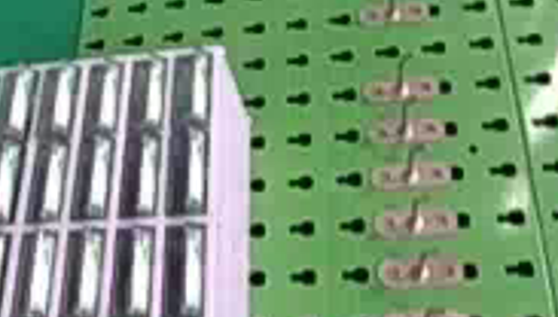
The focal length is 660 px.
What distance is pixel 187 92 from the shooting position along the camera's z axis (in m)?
0.570

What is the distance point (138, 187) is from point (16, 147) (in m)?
0.121

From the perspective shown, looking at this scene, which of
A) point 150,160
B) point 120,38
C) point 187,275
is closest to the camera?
point 187,275

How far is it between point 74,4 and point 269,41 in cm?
25.2

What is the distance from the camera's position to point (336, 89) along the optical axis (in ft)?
2.384

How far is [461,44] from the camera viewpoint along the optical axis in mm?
730

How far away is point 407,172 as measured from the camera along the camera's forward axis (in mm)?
677

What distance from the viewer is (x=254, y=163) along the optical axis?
703 mm

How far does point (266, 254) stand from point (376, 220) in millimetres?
113

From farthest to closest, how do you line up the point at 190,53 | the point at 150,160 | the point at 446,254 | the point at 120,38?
the point at 120,38, the point at 446,254, the point at 190,53, the point at 150,160

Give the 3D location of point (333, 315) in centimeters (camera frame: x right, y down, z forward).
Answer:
(5.0, 14.7, 62.7)

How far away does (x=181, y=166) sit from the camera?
544mm

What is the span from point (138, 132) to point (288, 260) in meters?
0.202

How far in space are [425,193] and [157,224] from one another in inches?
11.10

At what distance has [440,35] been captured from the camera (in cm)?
73.7

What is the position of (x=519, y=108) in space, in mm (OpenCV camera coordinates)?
(244, -52, 690)

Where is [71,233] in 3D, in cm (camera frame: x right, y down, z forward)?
(-17.1, 6.1, 53.0)

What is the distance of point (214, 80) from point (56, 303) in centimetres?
22.7

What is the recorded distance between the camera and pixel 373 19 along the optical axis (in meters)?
0.758

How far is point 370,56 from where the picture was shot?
73.9 centimetres

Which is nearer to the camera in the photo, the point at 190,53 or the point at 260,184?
the point at 190,53

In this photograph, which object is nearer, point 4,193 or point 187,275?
point 187,275
